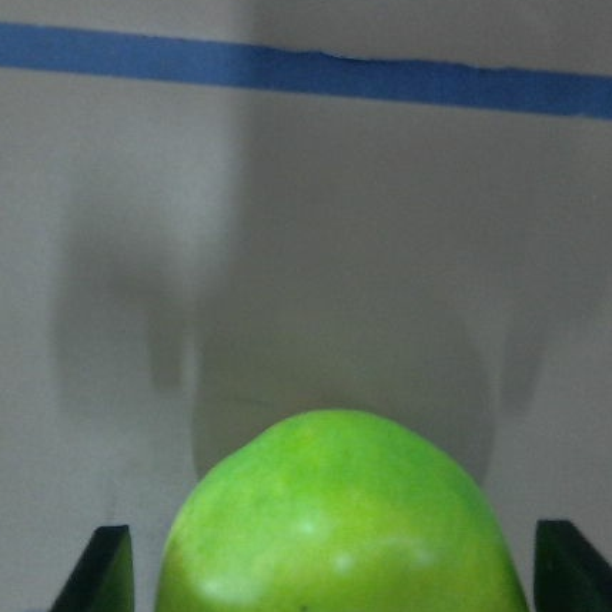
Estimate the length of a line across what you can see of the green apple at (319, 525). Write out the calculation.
Actual span ~ 7.9 cm
Edge pixels: (173, 525), (498, 525)
Span in pixels = 498 - 173 = 325 px
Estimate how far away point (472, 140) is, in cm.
16.0
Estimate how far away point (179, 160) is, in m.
0.16
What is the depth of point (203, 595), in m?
0.15
